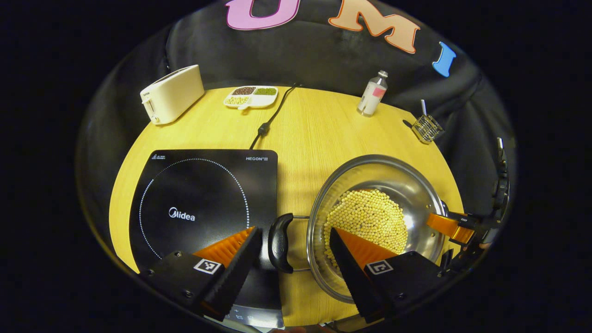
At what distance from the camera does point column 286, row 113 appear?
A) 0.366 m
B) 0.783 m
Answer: A)
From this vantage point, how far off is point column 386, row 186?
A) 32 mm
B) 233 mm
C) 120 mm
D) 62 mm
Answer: B)
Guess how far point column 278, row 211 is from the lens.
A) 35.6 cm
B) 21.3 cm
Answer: B)
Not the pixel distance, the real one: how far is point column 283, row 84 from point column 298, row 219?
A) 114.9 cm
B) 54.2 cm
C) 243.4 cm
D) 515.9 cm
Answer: B)
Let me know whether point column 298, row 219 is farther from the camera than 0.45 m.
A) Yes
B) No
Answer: B)
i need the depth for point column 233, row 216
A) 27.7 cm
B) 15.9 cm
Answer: B)
